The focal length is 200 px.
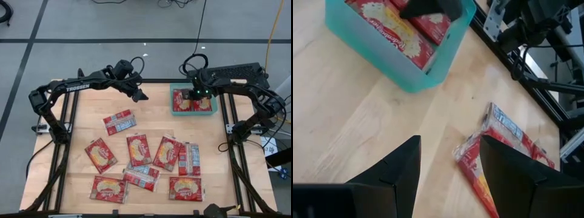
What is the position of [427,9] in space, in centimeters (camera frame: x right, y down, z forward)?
(-1.8, -15.6, 30.7)

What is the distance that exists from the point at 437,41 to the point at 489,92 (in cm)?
18.1

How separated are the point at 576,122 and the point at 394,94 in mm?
616

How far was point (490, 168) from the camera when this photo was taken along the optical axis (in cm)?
8.9

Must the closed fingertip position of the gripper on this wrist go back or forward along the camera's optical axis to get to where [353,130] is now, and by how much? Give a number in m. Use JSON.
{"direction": "forward", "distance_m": 0.138}

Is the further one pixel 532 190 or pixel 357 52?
pixel 357 52

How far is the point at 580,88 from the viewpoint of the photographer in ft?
1.792

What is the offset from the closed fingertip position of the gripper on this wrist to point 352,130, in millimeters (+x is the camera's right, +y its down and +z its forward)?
(-117, 7, 137)

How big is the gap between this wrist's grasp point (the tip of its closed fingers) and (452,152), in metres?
0.239

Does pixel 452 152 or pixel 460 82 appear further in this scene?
pixel 460 82

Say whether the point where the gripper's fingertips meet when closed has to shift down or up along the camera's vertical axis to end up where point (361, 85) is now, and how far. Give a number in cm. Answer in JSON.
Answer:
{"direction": "up", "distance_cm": 5.3}

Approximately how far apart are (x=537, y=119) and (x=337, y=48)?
0.552 metres

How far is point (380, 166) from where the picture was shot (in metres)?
0.068

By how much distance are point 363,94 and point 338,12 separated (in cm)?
10.5

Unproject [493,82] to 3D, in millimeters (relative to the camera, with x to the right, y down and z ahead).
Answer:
(139, -68, 497)

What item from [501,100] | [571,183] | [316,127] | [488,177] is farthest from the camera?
[501,100]

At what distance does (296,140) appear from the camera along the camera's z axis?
0.677 ft

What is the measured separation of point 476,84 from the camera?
1.463 ft

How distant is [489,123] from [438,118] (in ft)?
0.432

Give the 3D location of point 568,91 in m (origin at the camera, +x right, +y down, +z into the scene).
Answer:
(0.364, -0.048, 0.557)

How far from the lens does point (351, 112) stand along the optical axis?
25.3 cm

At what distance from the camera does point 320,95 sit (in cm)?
23.5

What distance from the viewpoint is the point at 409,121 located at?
30.6cm

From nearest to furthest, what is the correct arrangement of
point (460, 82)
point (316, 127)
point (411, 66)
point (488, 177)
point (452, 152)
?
point (488, 177)
point (316, 127)
point (411, 66)
point (452, 152)
point (460, 82)

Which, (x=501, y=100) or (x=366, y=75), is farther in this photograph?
(x=501, y=100)

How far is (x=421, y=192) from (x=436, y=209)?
3.6 centimetres

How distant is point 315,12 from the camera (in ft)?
0.857
